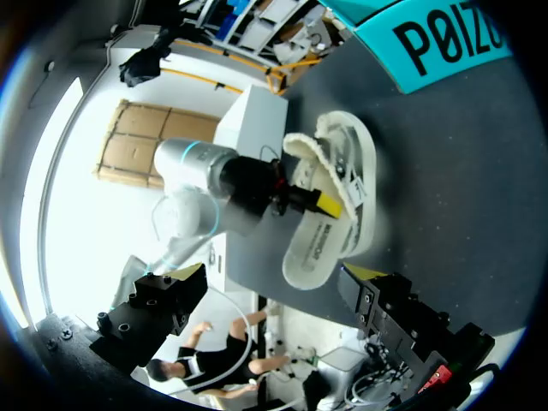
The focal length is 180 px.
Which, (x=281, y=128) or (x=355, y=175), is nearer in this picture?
(x=355, y=175)

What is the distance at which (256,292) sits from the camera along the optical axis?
0.528m

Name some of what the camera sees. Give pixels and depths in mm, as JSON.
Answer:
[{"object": "shoe", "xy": [347, 157], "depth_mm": 241}]

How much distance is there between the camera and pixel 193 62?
1.523 meters

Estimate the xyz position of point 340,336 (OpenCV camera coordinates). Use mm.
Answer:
(447, 890, 917)

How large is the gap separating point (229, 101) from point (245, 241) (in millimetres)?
1864

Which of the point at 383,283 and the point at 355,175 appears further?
the point at 355,175

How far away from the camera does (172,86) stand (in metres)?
1.525

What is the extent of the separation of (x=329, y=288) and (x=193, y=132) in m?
1.681

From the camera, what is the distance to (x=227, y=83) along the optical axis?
1.922m

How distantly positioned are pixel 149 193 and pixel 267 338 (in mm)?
1825

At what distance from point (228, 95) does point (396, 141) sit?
216.9 centimetres

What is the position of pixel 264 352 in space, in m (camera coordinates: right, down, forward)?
(-0.104, 1.634, 1.495)

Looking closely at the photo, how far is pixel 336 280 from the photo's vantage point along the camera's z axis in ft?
0.961

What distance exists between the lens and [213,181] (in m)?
0.284

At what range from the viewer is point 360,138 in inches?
10.13

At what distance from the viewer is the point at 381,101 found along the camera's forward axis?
0.835 ft

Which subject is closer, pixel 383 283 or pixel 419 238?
pixel 383 283
